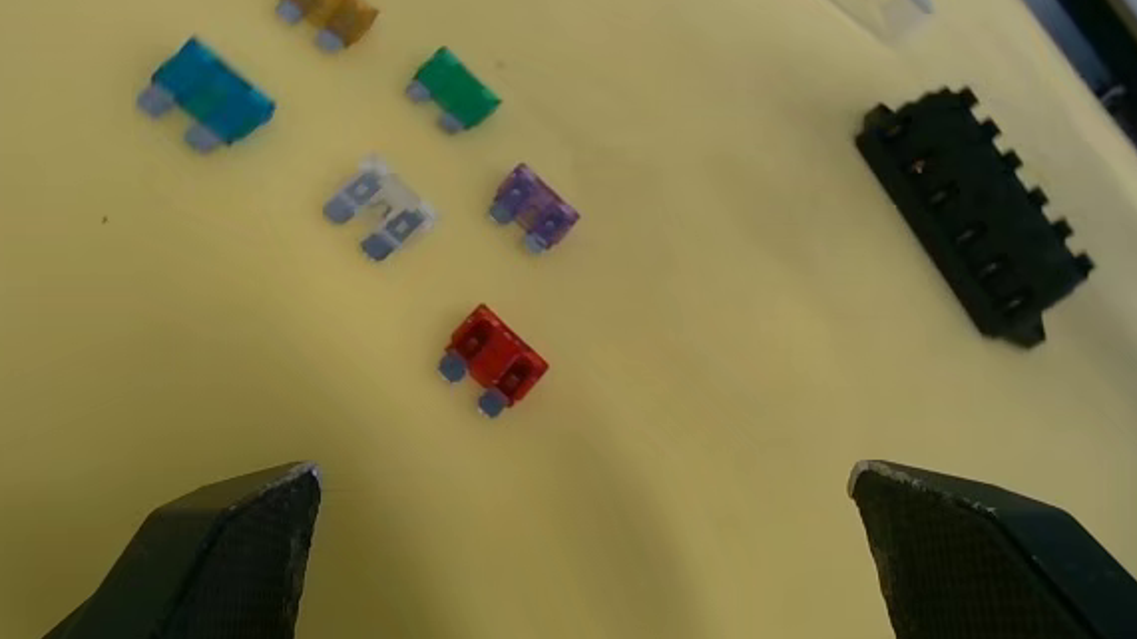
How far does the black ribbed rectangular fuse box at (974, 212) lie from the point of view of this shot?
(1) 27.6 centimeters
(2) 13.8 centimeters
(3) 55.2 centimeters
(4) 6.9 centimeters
(1) 27.6 centimeters
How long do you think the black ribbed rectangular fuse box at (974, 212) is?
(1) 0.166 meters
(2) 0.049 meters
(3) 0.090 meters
(3) 0.090 meters
